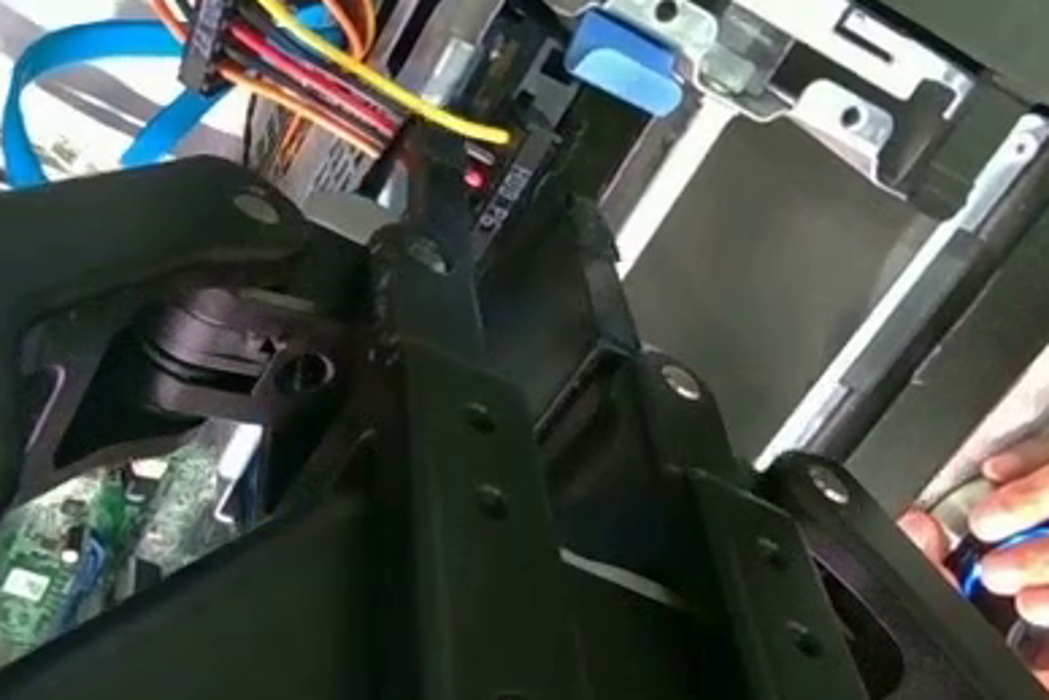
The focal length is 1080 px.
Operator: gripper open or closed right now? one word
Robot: Open
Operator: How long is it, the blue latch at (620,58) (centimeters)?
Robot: ~1.8 cm
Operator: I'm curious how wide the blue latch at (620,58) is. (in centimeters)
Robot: ~1.0 cm
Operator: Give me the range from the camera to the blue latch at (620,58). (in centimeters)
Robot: ~15.0 cm
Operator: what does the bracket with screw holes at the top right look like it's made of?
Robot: shiny sheet metal
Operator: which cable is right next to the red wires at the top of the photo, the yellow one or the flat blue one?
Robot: the yellow one
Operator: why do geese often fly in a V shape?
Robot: Each bird gets lift from the air moved by the one ahead, which saves energy.
